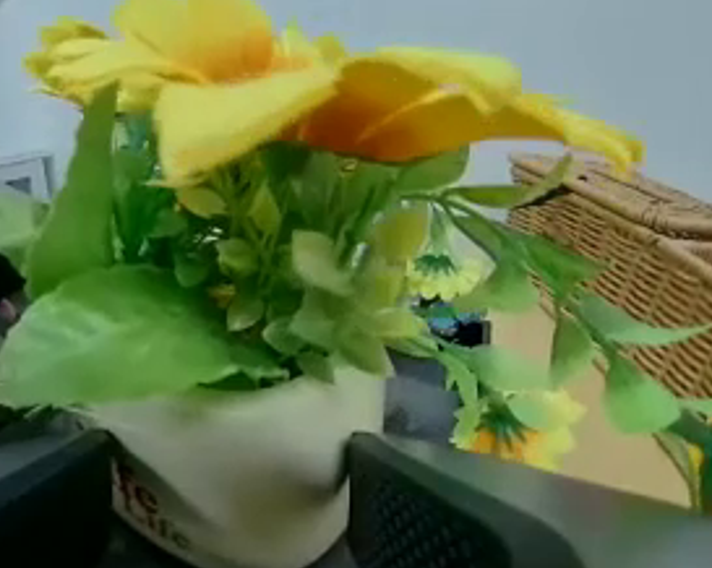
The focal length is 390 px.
Distance from camera to the spot at pixel (415,24): does it exceed 65 centimeters?
A) No B) Yes
-> A)
What is the true 3D distance from the spot at pixel (238,493) to the pot at (233,483)? Use centimetres.
-> 0.4 centimeters.
How far is the pot at (233,483) from where the picture was taken?
A) 4.2 centimeters B) 8.6 centimeters
-> B)
how far away is the spot at pixel (350,29) from the spot at pixel (415,24)
A) 8.2 centimeters B) 13.7 centimeters
-> A)
Quick one: the spot at pixel (350,29) or the spot at pixel (262,412), which is farther out from the camera?
A) the spot at pixel (350,29) B) the spot at pixel (262,412)
-> A)
The spot at pixel (45,149) — depth?
A) 45.0 centimeters B) 21.1 centimeters C) 95.6 centimeters
-> C)
which is deeper the spot at pixel (238,493) or the spot at pixel (37,467)
A) the spot at pixel (37,467) B) the spot at pixel (238,493)
-> B)
